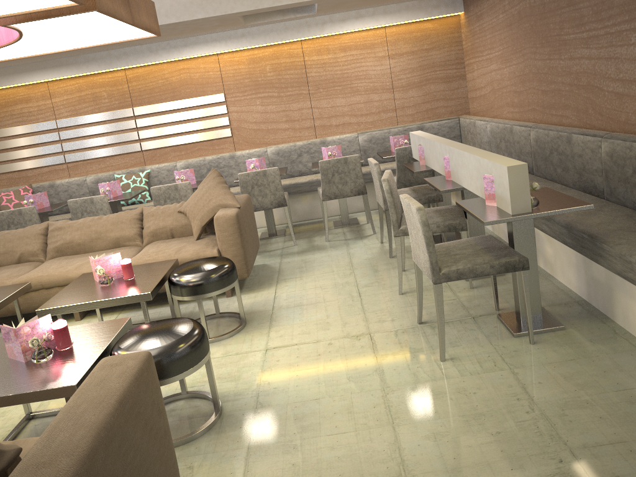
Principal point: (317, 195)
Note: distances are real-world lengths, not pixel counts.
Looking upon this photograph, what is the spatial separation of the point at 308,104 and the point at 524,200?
4.11 meters

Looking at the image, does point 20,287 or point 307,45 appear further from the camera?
point 307,45

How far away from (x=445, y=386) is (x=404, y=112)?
440 cm

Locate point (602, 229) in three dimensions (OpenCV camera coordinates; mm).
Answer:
(1429, 172, 2756)

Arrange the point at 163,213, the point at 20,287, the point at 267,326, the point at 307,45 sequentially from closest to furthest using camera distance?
the point at 267,326, the point at 20,287, the point at 163,213, the point at 307,45

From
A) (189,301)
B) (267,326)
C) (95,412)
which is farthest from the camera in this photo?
(189,301)

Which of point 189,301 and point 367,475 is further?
point 189,301

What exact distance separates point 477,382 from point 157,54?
16.4ft

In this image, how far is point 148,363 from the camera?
1732 millimetres

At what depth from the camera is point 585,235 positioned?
2.76 meters

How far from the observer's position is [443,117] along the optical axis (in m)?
6.42

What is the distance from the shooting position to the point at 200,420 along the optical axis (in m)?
2.47

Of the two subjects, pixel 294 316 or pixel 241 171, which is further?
pixel 241 171

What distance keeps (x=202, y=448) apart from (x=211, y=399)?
0.35 m

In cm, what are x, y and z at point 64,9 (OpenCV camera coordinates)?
(-120, -88, 260)

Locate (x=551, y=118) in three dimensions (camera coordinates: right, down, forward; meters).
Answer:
(1.81, -0.60, 4.26)

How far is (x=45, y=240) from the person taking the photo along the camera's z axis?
4469 millimetres

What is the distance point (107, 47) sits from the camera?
5813 mm

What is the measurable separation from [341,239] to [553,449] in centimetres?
328

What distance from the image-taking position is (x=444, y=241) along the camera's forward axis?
434 cm

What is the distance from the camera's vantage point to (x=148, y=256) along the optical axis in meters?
3.98

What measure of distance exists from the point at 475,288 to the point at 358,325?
32.2 inches

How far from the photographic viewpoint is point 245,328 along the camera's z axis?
11.2 ft
